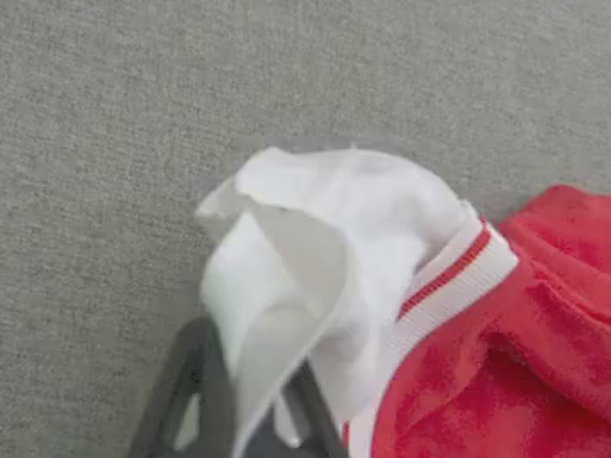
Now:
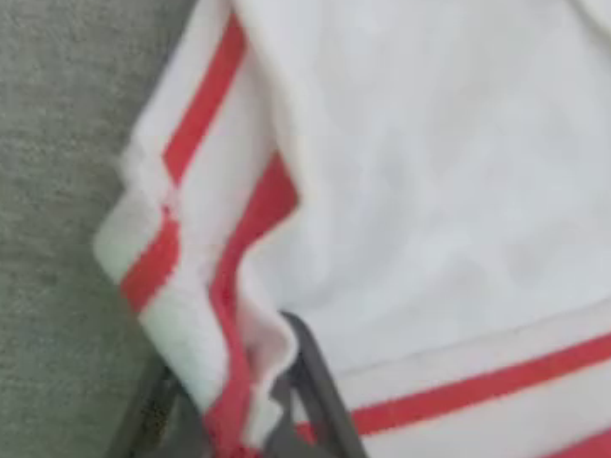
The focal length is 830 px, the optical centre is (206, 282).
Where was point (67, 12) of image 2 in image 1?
out of view
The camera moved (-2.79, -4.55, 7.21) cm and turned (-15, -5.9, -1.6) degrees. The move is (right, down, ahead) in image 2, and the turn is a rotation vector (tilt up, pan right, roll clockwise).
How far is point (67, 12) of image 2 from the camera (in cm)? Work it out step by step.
Match in image 1: out of view, so can't triangulate
Estimated depth ≈ 11.5 cm
